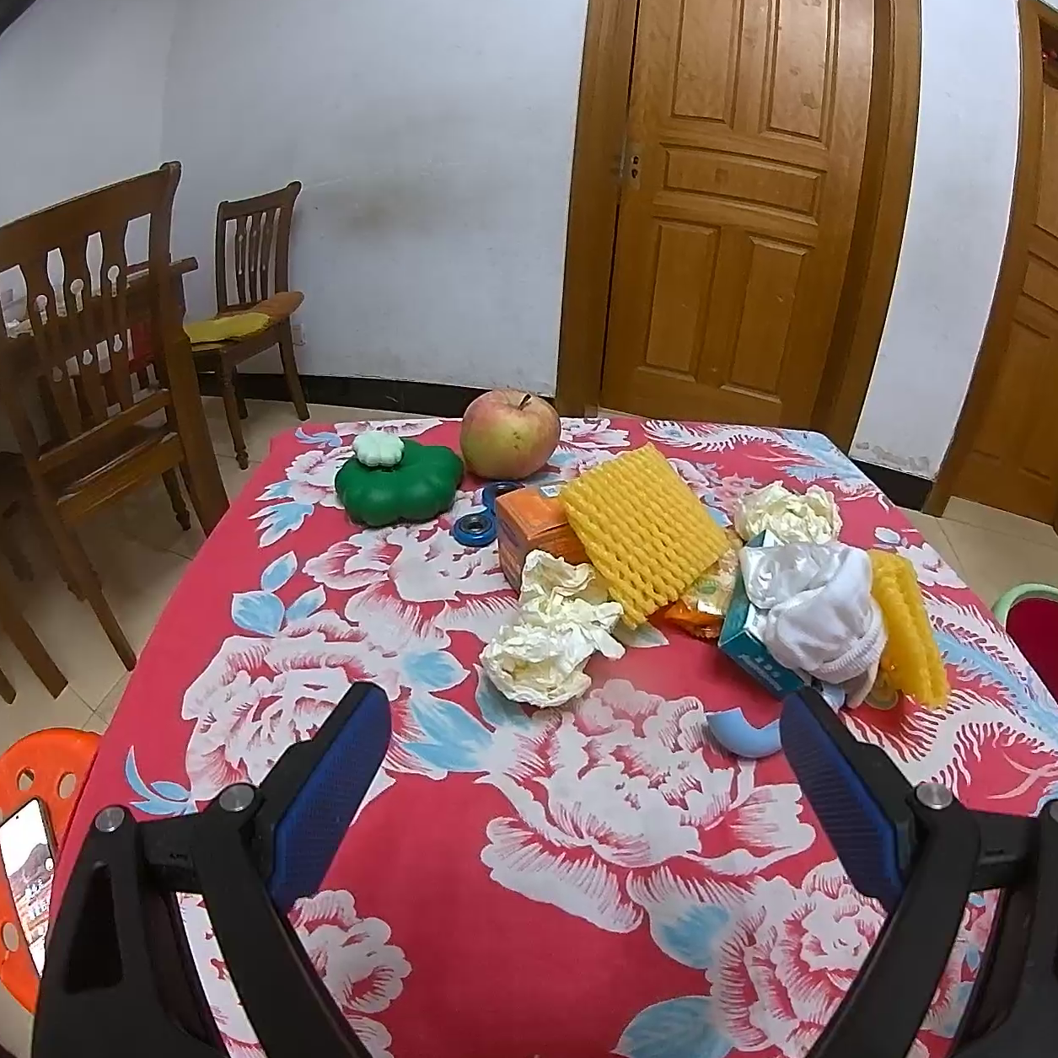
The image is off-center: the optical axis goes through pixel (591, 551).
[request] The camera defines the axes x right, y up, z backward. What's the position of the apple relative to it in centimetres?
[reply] [-5.2, 7.9, -34.9]
